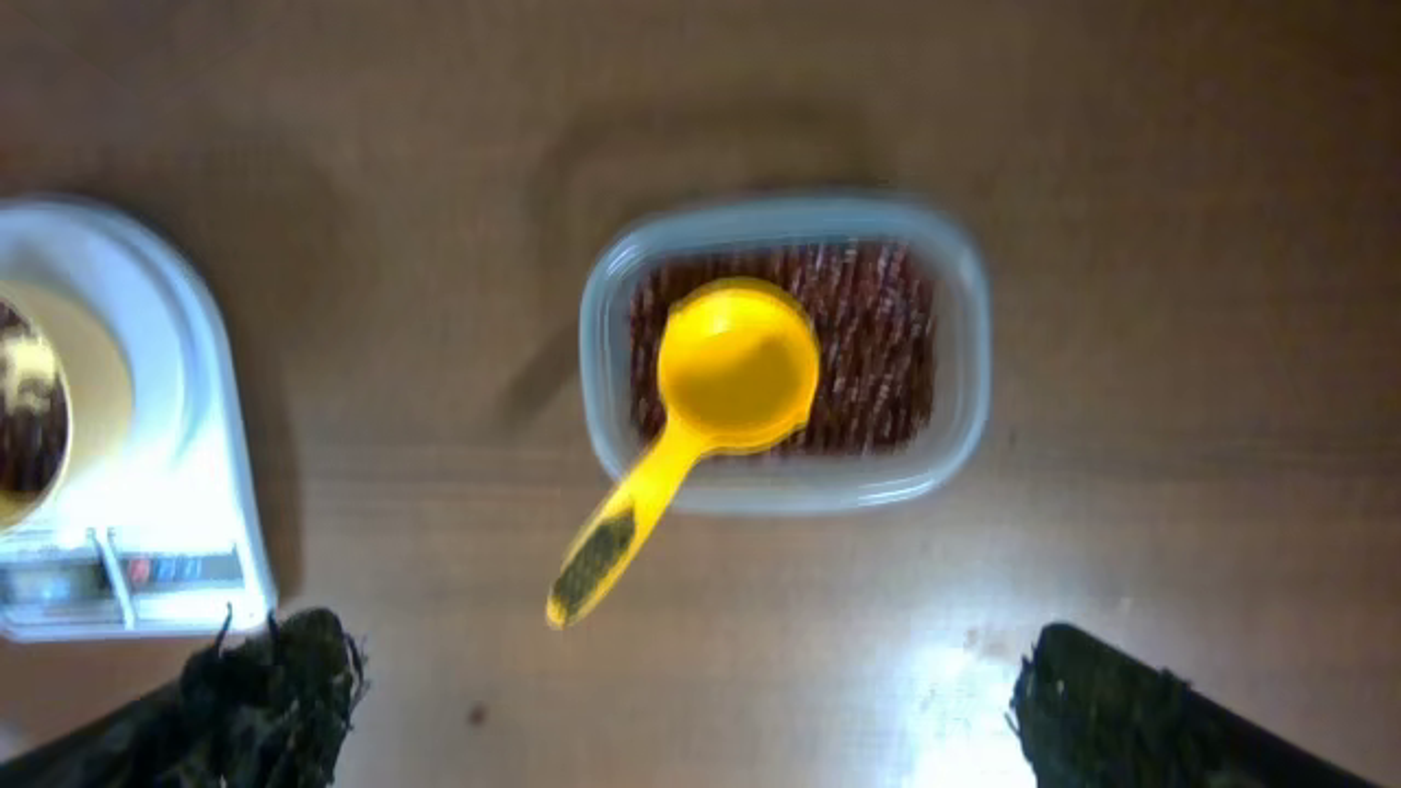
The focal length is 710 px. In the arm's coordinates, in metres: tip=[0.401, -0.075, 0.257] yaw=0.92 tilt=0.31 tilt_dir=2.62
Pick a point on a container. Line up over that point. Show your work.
Container: pixel (795, 484)
Where the gripper would land: (716, 424)
Error right in the image ≈ 0.032 m
Error up in the image ≈ -0.026 m
Image right, in the arm's axes = (cos(yaw), sin(yaw)) = (cos(0.92), sin(0.92)) = (0.606, 0.796)
Image up, in the arm's axes = (-sin(yaw), cos(yaw)) = (-0.796, 0.606)
Move = error right * image right + error up * image up = 0.032 * (0.606, 0.796) + (-0.026) * (-0.796, 0.606) = (0.040, 0.010) m
Target = tip + move = (0.401, -0.075) + (0.040, 0.010) = (0.441, -0.065) m
Length of the move = sqrt(0.040^2 + 0.010^2) = 0.041 m
Lined up already (within 0.02 m)? 0.041 >= 0.02, so no
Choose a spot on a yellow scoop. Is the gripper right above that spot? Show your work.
Yellow scoop: pixel (736, 362)
Where the gripper would land: (716, 424)
Error right in the image ≈ 0.008 m
Error up in the image ≈ 0.024 m
Image right, in the arm's axes = (cos(yaw), sin(yaw)) = (cos(0.92), sin(0.92)) = (0.606, 0.796)
Image up, in the arm's axes = (-sin(yaw), cos(yaw)) = (-0.796, 0.606)
Move = error right * image right + error up * image up = 0.008 * (0.606, 0.796) + 0.024 * (-0.796, 0.606) = (-0.014, 0.021) m
Target = tip + move = (0.401, -0.075) + (-0.014, 0.021) = (0.387, -0.054) m
Length of the move = sqrt((-0.014)^2 + 0.021^2) = 0.025 m
Lined up (within 0.02 m)? 0.025 >= 0.02, so no
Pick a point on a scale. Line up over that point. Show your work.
Scale: pixel (134, 559)
Where the gripper would land: (716, 424)
Error right in the image ≈ -0.303 m
Error up in the image ≈ -0.085 m
Image right, in the arm's axes = (cos(yaw), sin(yaw)) = (cos(0.92), sin(0.92)) = (0.606, 0.796)
Image up, in the arm's axes = (-sin(yaw), cos(yaw)) = (-0.796, 0.606)
Move = error right * image right + error up * image up = -0.303 * (0.606, 0.796) + (-0.085) * (-0.796, 0.606) = (-0.116, -0.293) m
Target = tip + move = (0.401, -0.075) + (-0.116, -0.293) = (0.285, -0.368) m
Length of the move = sqrt((-0.116)^2 + (-0.293)^2) = 0.315 m
Lined up already (within 0.02 m)? 0.315 >= 0.02, so no
